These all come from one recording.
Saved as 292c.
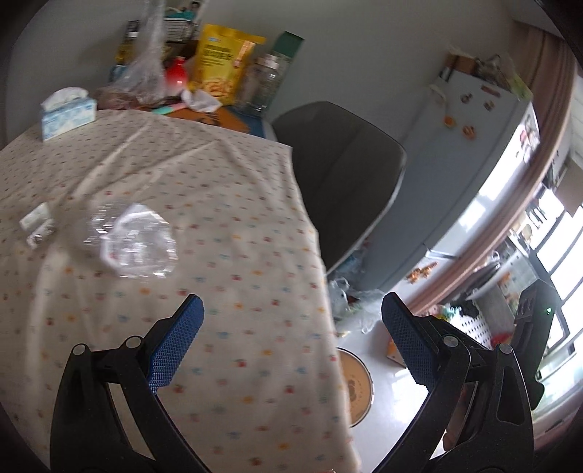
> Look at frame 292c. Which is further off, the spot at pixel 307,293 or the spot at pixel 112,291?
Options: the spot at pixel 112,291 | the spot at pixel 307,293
the spot at pixel 307,293
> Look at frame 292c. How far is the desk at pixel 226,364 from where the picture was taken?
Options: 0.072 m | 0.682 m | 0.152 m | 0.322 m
0.152 m
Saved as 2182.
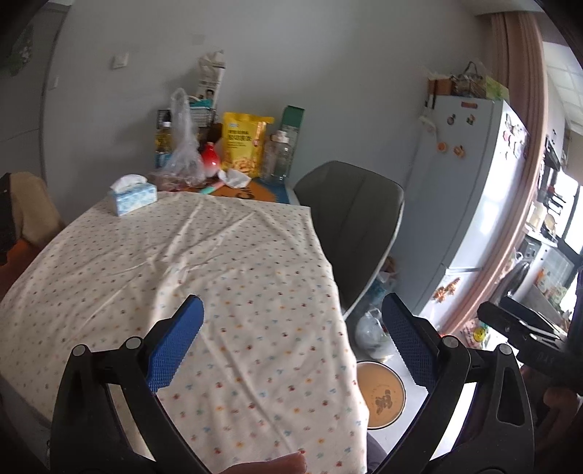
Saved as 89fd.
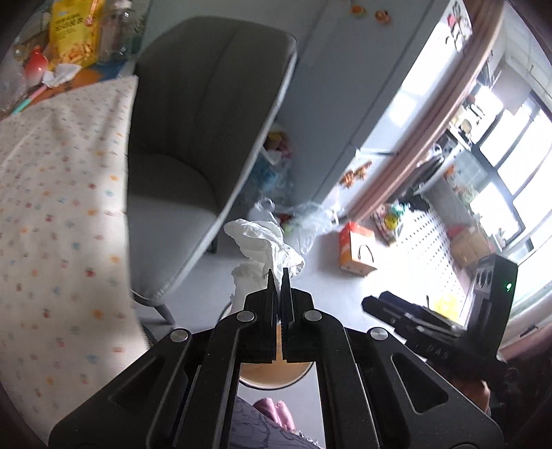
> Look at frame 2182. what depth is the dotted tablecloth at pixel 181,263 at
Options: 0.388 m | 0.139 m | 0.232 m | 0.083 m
0.388 m
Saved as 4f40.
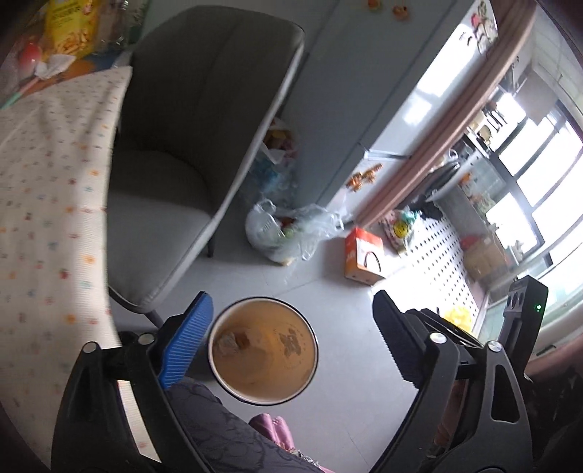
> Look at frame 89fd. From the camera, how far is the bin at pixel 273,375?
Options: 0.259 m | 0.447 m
0.447 m
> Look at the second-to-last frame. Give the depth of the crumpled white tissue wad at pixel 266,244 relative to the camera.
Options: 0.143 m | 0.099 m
0.143 m
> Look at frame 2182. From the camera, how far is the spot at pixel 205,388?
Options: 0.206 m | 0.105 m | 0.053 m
0.206 m
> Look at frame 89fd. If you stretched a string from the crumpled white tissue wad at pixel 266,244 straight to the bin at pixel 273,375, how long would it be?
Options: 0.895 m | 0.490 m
0.490 m
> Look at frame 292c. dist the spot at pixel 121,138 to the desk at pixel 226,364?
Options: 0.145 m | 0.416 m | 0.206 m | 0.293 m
0.416 m
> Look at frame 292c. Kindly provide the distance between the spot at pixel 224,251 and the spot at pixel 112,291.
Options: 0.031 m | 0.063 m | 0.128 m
0.128 m
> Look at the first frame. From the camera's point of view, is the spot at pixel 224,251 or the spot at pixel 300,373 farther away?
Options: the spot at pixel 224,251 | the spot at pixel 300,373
the spot at pixel 224,251
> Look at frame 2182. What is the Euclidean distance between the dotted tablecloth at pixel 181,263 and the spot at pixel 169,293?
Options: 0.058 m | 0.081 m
0.081 m
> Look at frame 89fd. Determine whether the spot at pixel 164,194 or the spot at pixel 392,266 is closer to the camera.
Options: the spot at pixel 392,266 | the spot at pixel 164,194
the spot at pixel 164,194
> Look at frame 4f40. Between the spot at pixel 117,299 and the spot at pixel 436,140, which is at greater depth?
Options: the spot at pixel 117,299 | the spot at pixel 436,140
the spot at pixel 436,140
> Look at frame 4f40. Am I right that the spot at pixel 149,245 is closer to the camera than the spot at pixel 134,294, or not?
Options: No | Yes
No
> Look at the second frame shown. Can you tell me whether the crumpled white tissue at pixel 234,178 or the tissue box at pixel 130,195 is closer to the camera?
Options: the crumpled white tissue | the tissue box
the tissue box
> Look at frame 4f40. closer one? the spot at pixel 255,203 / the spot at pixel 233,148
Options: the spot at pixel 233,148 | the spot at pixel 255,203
the spot at pixel 233,148
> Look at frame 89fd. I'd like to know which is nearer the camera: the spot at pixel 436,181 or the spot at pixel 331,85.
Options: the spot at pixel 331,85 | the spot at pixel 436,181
the spot at pixel 331,85
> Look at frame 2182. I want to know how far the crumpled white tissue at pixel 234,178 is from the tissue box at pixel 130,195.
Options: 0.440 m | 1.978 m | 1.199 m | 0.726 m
0.440 m
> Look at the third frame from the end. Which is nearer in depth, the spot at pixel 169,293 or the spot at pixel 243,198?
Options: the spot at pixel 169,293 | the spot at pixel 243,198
the spot at pixel 169,293
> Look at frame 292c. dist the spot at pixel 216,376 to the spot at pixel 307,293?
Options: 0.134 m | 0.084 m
0.134 m
